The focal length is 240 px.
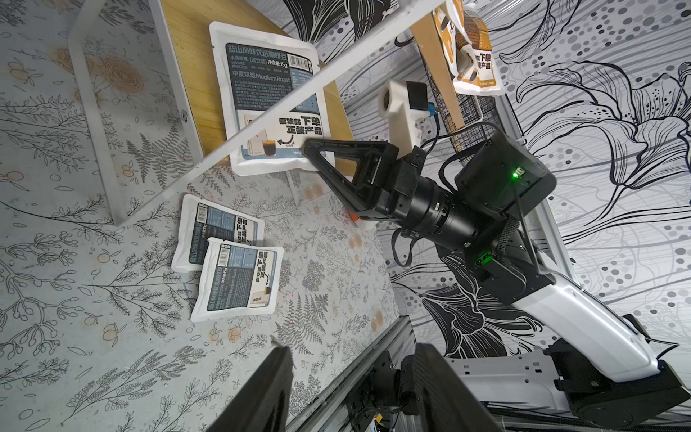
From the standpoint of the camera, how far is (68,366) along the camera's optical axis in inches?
8.13

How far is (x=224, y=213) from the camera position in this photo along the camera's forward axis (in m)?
0.360

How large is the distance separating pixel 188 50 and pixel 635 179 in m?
0.893

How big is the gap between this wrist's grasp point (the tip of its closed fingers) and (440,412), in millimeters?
41

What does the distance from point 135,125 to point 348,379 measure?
522 millimetres

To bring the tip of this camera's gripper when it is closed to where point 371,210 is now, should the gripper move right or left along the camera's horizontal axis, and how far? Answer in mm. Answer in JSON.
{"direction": "right", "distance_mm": 21}

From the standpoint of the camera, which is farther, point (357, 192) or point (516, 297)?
point (516, 297)

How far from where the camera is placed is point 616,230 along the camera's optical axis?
588 mm

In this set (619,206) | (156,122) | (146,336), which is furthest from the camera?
(619,206)

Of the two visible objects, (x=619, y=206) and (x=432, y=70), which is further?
(x=619, y=206)

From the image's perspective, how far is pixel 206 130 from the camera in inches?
7.58

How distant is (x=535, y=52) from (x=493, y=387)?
2.591ft

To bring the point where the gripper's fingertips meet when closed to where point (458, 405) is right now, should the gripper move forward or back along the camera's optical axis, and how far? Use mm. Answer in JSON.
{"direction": "back", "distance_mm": 37}

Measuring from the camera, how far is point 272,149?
0.710ft

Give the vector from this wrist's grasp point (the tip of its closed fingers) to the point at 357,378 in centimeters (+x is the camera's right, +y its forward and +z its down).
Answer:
(1.6, 40.7, 26.0)

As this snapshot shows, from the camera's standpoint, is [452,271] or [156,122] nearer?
[156,122]

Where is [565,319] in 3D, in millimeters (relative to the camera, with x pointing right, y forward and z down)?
(251, 282, 111)

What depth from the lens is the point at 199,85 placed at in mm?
200

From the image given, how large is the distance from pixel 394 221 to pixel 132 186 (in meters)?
0.301

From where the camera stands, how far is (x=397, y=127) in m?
0.262

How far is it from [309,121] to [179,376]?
292 millimetres

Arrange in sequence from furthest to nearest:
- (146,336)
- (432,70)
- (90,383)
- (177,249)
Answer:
1. (177,249)
2. (146,336)
3. (90,383)
4. (432,70)

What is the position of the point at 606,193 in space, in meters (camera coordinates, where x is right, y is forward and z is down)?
(0.630, 0.597, -0.055)

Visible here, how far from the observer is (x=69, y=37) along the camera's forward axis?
271mm

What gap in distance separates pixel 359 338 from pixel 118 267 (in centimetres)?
45.7

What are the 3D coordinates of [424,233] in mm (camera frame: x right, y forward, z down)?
(80, 262, 16)

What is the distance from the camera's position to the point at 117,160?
0.277 metres
